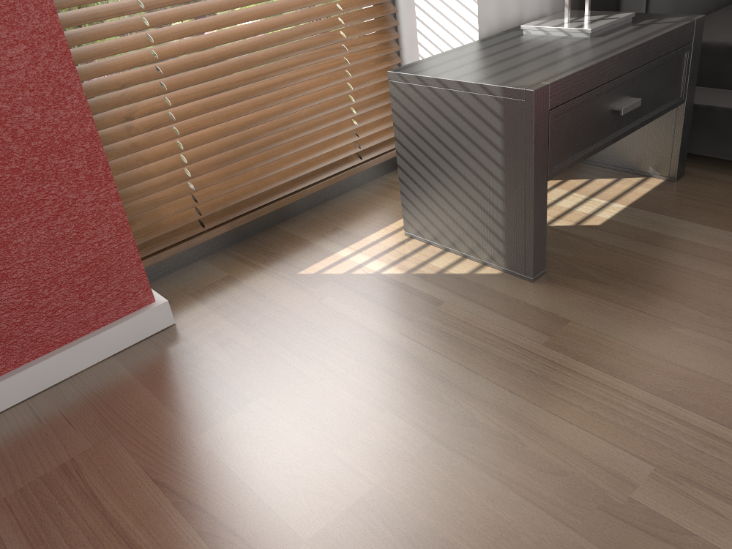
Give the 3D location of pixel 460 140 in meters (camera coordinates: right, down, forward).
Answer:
(0.21, -0.29, 1.40)

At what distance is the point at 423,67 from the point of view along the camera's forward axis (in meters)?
1.47

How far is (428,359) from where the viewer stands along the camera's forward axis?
1.24m

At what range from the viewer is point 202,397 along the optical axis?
1.22m

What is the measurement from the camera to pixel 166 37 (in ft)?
4.74

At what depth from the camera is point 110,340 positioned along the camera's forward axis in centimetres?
137

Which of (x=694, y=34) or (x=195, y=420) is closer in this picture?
(x=195, y=420)

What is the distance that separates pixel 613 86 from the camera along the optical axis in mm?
1397

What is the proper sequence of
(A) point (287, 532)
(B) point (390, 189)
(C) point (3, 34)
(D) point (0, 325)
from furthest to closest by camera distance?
(B) point (390, 189) → (D) point (0, 325) → (C) point (3, 34) → (A) point (287, 532)

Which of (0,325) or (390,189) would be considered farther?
(390,189)

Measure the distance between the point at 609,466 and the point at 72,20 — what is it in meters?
1.29

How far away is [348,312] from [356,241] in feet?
1.09

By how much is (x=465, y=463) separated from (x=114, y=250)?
82 centimetres

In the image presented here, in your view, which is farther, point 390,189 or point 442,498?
point 390,189

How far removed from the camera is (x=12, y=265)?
1.21m

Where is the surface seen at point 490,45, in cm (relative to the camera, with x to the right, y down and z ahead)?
(30, -56, 159)

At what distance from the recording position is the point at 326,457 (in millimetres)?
1051

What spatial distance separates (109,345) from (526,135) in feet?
3.14

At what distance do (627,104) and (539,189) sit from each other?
33cm

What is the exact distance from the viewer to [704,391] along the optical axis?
1.07m

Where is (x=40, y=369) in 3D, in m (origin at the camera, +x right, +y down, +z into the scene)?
(-0.64, 0.19, 1.29)

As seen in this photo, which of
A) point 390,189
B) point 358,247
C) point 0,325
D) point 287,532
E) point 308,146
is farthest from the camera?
point 390,189

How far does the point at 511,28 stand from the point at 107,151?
1070mm
